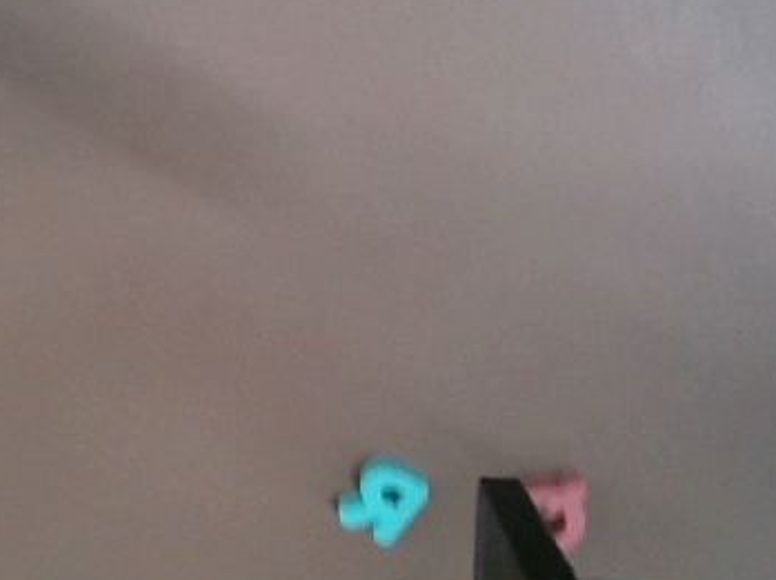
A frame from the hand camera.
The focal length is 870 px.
**Question:** Give the horizontal offset in the image from the fingertips to the teal letter at (x=385, y=498).
[A] 5.3 cm left
[B] 5.3 cm right
**Answer:** B

**Question:** Advance the TCP 9.7 cm along its approach direction: would it remain short of the red letter at (x=559, y=503)?
[A] No
[B] Yes
**Answer:** B

**Question:** left or right of the jaws: the red letter at (x=559, y=503)
[A] left
[B] right
**Answer:** B

**Question:** find the forward offset of the teal letter at (x=385, y=498) from the fingertips along the tool axis
[A] 17.5 cm
[B] 9.0 cm
[C] 34.3 cm
**Answer:** A

